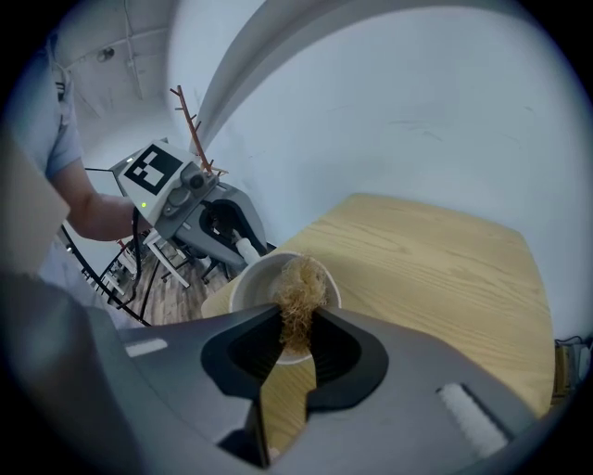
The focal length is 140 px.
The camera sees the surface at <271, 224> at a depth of 50 in.
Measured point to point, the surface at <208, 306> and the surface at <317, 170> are 24 in apart.
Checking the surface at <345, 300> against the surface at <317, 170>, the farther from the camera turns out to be the surface at <317, 170>.
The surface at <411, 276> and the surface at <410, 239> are 4 in apart.
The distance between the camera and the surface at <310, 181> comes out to 25 in.
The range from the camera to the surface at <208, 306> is 11 in.
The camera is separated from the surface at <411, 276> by 8 in.
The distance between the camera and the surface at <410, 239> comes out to 10 in.
